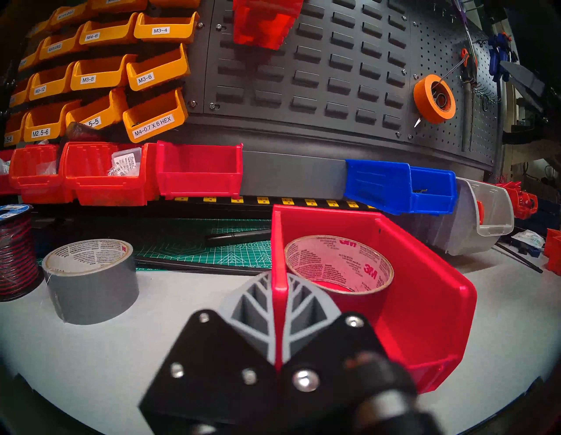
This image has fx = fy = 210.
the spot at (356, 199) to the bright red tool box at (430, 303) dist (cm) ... 30.8
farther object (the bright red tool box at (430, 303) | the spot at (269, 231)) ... spot at (269, 231)
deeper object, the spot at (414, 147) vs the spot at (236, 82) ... spot at (414, 147)
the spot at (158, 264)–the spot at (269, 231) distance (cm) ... 19.4
